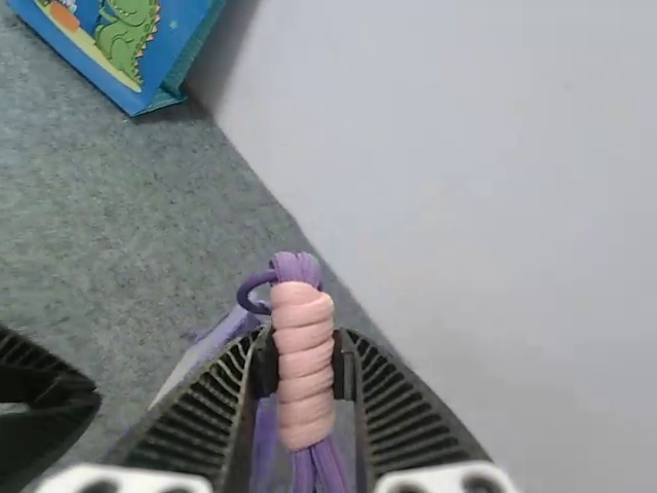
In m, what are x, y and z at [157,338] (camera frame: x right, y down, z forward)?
(-0.120, 0.069, 0.338)

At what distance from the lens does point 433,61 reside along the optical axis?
365 millimetres

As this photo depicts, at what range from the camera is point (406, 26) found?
362mm

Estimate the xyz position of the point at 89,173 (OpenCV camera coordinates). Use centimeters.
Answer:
(-19.4, -5.8, 38.9)

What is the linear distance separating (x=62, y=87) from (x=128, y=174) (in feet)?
0.325

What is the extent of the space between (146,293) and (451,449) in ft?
1.026

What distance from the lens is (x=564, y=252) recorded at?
366mm

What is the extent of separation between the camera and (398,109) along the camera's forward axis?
0.397 meters

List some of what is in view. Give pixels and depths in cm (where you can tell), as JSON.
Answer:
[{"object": "purple ring", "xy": [255, 294]}, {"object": "pink-wrapped pull strap", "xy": [303, 309]}, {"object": "wall", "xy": [462, 154], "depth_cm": 38.5}]

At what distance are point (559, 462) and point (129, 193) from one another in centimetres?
46.1

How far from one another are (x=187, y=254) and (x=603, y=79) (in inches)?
13.08

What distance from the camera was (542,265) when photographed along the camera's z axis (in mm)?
377

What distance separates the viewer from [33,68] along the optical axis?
40.4 cm

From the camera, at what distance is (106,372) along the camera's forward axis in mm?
308

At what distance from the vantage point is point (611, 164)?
32.4 centimetres
